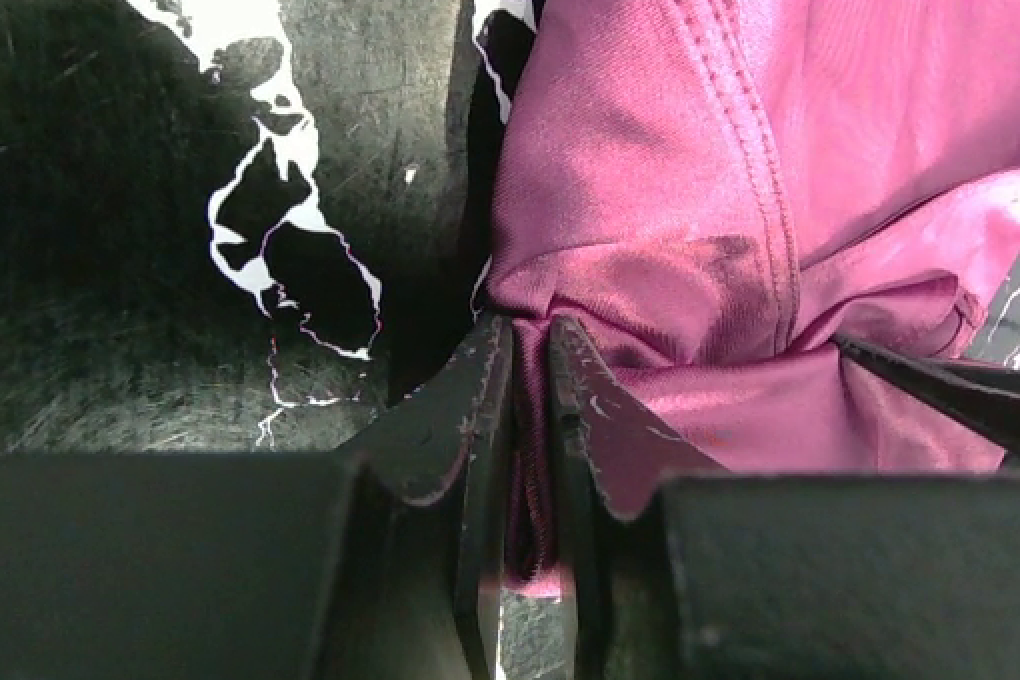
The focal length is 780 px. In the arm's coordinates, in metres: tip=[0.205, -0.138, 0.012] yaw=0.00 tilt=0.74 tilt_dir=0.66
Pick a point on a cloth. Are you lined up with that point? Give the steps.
Cloth: pixel (835, 57)
Going straight down, the gripper lands at: (514, 315)
Offset right in the picture ≈ 0.091 m
Offset up in the picture ≈ 0.040 m
Picture right, in the arm's axes = (cos(yaw), sin(yaw)) = (cos(0.00), sin(0.00)) = (1.000, 0.000)
Picture up, in the arm's axes = (-sin(yaw), cos(yaw)) = (0.000, 1.000)
Move = offset right * picture right + offset up * picture up = 0.091 * (1.000, 0.000) + 0.040 * (0.000, 1.000) = (0.091, 0.040) m
Goal = tip + move = (0.205, -0.138) + (0.091, 0.040) = (0.296, -0.098) m
Distance to move = sqrt(0.091^2 + 0.040^2) = 0.099 m
Lined up (within 0.02 m)? 0.099 >= 0.02, so no
